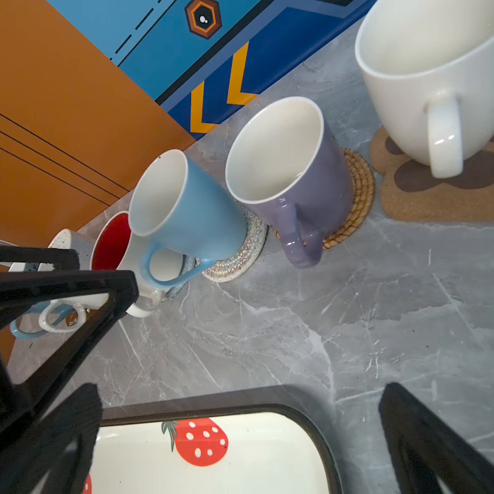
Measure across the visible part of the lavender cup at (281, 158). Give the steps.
Real span ≈ 11.4 cm
Edge pixels: (249, 121), (341, 225)
Span in the image = √((341 - 249)² + (225 - 121)²) = 139 px
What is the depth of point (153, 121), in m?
0.469
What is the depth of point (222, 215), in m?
0.268
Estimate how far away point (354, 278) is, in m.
0.231
